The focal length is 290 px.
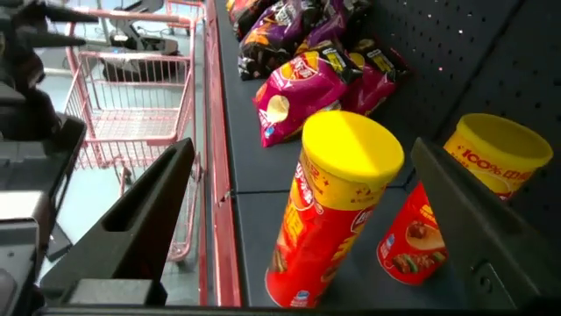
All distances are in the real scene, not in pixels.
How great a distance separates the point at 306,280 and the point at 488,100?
0.303 meters

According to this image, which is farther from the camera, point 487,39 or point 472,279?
point 487,39

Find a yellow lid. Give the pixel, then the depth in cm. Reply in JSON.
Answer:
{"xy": [353, 147], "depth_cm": 18.9}

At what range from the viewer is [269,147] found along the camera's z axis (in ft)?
1.713

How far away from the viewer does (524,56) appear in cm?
30.6

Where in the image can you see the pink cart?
(140, 114)

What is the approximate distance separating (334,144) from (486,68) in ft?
0.939

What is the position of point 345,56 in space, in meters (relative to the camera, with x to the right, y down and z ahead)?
(0.113, -0.174, 0.490)

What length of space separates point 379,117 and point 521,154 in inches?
13.64

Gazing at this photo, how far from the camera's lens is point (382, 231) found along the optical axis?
0.410 meters

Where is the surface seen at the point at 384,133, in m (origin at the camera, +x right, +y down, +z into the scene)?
(0.074, -0.017, 0.204)

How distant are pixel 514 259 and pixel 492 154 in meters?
0.195

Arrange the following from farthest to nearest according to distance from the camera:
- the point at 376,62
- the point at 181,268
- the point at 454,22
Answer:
the point at 181,268
the point at 376,62
the point at 454,22

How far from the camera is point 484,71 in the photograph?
35.0 cm

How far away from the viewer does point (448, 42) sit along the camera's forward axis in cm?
40.4

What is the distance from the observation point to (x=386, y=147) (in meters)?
0.193

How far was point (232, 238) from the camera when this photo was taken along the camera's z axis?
0.371m

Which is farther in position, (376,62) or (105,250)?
(376,62)

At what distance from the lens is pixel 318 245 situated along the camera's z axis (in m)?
0.227
